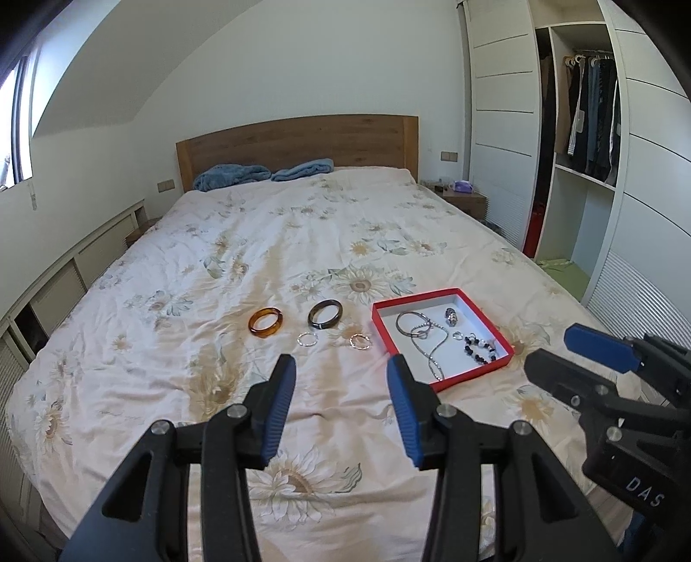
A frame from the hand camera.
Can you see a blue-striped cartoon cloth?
No.

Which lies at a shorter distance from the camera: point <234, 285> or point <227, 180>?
point <234, 285>

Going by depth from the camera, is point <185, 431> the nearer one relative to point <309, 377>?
Yes.

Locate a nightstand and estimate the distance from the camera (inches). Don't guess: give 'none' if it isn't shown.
<464, 201>, 69.8 inches

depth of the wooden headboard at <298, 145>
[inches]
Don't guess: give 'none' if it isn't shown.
67.2

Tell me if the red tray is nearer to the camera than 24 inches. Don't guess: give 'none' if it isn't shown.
Yes.

